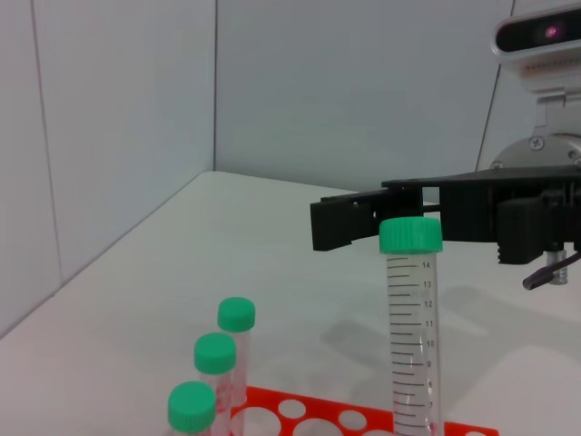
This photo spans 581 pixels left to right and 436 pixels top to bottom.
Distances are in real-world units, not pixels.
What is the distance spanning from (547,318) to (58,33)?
0.506 meters

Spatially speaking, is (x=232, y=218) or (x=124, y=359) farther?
(x=232, y=218)

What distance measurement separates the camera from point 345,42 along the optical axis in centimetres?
72.9

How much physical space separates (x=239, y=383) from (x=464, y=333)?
267 millimetres

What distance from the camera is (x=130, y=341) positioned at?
0.455 metres

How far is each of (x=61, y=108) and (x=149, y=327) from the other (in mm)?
198

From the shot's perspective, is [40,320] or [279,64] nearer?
[40,320]

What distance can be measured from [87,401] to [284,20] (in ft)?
1.761

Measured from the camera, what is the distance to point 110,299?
0.505 m

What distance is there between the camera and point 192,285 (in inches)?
21.14

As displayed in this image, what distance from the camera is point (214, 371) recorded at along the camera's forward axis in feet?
0.876

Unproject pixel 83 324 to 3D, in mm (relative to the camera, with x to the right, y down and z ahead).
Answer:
(-169, 88, 470)

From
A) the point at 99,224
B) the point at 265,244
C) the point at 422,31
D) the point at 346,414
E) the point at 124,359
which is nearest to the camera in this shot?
the point at 346,414

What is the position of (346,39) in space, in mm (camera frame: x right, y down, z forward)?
(81, -237, 727)

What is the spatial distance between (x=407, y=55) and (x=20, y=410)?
0.590 m

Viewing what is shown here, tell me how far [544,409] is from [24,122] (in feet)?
1.480

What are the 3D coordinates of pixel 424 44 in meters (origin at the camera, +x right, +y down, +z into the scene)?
(0.179, -0.224, 0.712)

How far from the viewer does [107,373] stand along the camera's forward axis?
419 mm

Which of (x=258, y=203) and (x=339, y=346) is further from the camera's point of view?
(x=258, y=203)

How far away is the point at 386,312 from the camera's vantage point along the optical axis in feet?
1.722

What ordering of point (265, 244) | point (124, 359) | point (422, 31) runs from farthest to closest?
point (422, 31) → point (265, 244) → point (124, 359)

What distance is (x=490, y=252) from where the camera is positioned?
0.659 meters

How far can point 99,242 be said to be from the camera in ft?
1.860
